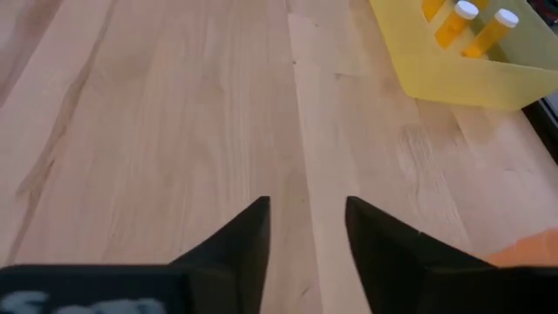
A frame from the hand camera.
Input: the yellow bin at 472,78 vs the surface at 106,98, which is further away
Output: yellow bin at 472,78
Input: I'm trying to figure out how much farther back the surface at 527,105 is than the surface at 64,28. Any idea? Give it in cm. Just the number.
Output: 7.7
Input: Find the distance between the surface at 479,162 and the camera. Give it in cm. Just the number.
Output: 29.1
Input: What's the distance between the surface at 325,248 and the yellow bin at 472,78? Give it in cm. Just the number.
Output: 24.0
Input: The surface at 527,105 from the surface at 106,98, distance? Give it in cm. Just the number.
Output: 45.5
